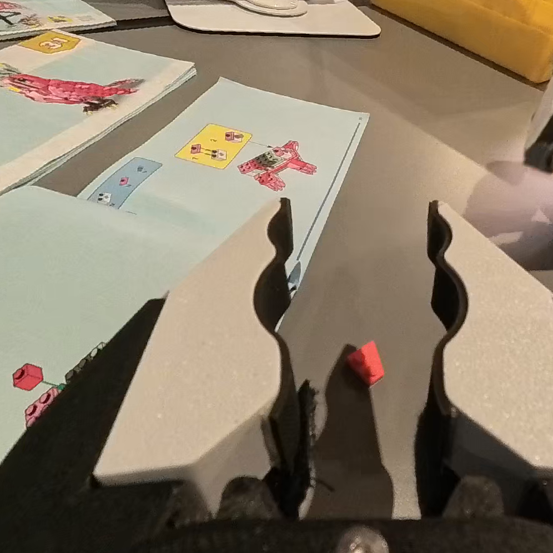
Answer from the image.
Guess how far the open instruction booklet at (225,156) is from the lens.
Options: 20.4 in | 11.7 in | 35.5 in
11.7 in
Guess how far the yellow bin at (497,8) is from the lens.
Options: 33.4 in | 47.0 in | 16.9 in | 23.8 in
16.9 in
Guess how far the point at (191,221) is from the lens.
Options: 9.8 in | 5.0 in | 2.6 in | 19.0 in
9.8 in
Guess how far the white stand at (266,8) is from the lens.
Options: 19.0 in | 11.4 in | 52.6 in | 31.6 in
19.0 in
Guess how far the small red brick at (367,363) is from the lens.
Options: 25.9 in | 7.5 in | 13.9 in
7.5 in
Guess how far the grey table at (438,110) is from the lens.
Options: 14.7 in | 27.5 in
14.7 in
